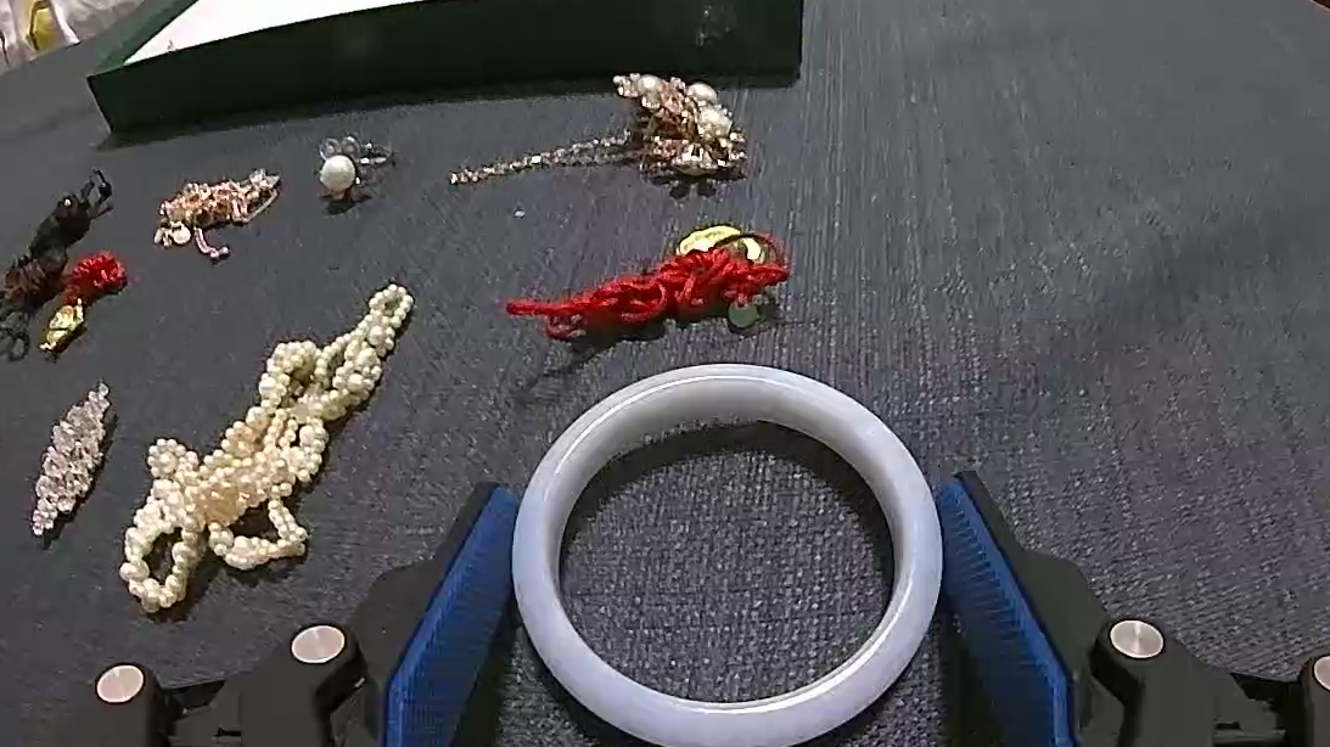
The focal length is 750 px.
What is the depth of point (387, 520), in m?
0.13
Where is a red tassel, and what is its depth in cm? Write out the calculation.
Location: (694, 282)
Edge pixels: (546, 322), (783, 262)
Size in the image = √((783 - 546)² + (322 - 262)²) = 244 px
Physical size ≈ 5.5 cm
Distance from the camera = focal length × physical size / size in the image = 750 × 5.5 / 244 = 16.9 cm
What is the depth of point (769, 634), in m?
0.11
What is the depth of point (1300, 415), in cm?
13.4
